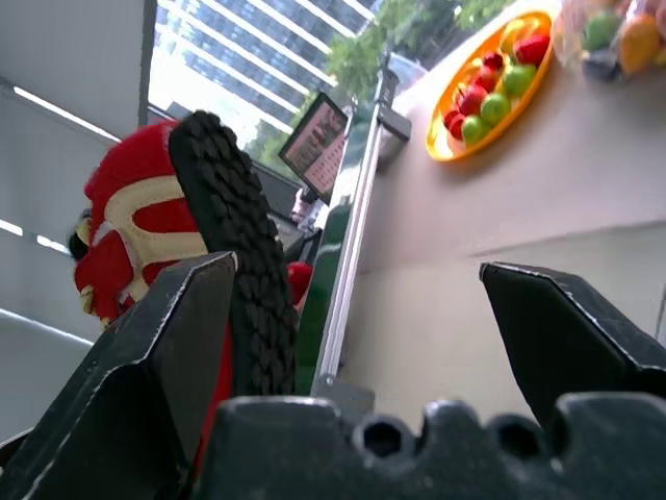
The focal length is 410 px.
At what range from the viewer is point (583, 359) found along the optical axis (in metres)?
0.067

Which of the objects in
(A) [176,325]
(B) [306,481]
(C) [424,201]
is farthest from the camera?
(C) [424,201]

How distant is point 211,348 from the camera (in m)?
0.085

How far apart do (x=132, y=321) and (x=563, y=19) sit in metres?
0.428

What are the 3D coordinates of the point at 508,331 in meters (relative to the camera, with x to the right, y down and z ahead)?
(0.041, 0.019, 0.092)

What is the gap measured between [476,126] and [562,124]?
4.38 inches

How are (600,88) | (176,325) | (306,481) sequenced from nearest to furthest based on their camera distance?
(306,481) → (176,325) → (600,88)

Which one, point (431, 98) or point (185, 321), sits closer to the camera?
point (185, 321)

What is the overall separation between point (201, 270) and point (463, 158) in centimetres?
46.1

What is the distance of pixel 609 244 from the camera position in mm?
278

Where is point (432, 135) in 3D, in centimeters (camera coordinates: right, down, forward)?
(14.3, -15.5, 56.4)

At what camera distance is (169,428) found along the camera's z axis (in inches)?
2.51

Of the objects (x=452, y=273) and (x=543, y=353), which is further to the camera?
(x=452, y=273)

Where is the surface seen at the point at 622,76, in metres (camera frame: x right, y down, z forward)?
(0.235, -0.137, 0.324)

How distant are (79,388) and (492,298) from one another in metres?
0.087

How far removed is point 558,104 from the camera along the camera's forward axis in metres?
0.381

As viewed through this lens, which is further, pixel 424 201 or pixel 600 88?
pixel 424 201

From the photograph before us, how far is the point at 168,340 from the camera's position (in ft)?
0.206

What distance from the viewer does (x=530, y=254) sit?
0.336 metres

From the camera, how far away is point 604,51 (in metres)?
0.324

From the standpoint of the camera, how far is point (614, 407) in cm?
5.1

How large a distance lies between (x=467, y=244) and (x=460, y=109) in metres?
0.190
